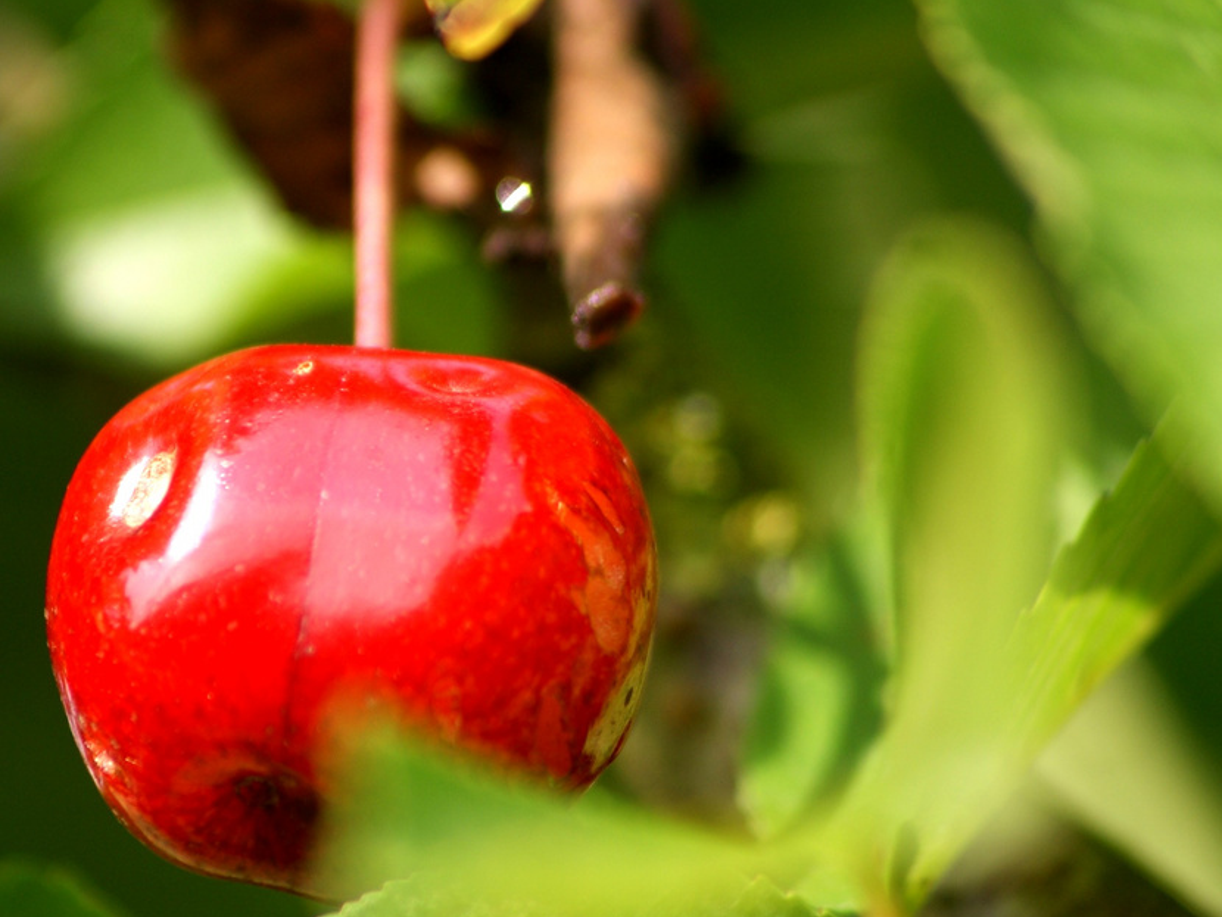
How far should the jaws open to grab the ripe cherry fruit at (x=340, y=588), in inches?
0.8
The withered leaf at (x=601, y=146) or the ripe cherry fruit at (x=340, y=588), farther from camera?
withered leaf
